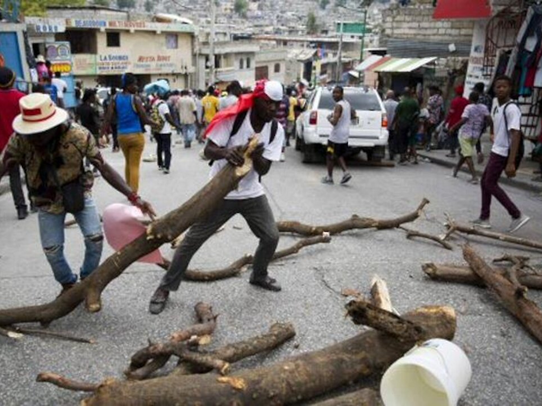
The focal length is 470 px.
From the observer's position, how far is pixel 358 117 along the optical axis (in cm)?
1060

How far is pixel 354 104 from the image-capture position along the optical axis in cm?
1104

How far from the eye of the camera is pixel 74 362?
3.08 meters

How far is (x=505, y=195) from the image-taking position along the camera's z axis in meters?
5.79

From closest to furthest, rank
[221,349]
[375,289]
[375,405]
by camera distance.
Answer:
[375,405], [221,349], [375,289]

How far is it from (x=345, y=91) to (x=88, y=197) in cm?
888

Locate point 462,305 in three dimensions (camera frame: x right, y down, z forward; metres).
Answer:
(1.61, 0.86, 3.97)

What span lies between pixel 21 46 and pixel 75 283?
1172 centimetres

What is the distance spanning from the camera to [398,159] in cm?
1220

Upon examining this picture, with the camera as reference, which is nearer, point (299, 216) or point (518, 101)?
point (299, 216)

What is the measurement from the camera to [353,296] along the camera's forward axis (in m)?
4.12

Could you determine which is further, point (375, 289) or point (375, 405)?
point (375, 289)

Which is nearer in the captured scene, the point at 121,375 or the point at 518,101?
the point at 121,375

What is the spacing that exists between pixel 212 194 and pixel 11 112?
414 centimetres

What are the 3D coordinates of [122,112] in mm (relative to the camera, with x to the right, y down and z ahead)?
(-2180, -1327, 6809)

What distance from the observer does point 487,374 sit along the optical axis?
3.04 meters

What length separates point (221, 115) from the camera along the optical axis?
3.58m

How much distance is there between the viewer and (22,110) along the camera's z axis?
3.19 m

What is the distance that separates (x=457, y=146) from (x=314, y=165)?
4809mm

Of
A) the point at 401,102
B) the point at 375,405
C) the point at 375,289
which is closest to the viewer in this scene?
the point at 375,405

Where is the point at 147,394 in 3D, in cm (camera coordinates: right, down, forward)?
(-62, 96, 232)

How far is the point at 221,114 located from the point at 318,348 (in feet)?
6.14

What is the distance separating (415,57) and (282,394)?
17878 millimetres
